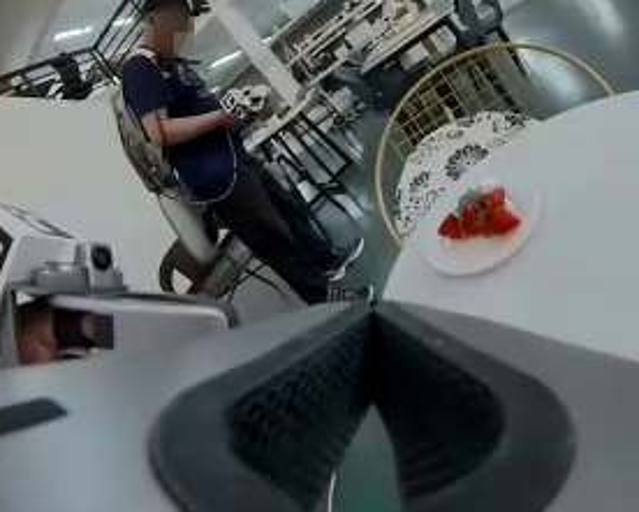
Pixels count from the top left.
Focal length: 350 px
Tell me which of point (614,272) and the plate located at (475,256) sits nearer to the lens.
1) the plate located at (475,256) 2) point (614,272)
2
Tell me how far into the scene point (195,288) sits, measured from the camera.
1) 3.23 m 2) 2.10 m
2
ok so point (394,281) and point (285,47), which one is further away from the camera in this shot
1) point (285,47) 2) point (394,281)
1
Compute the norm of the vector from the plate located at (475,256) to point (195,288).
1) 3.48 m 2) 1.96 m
2
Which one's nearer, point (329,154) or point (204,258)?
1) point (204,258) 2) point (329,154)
1
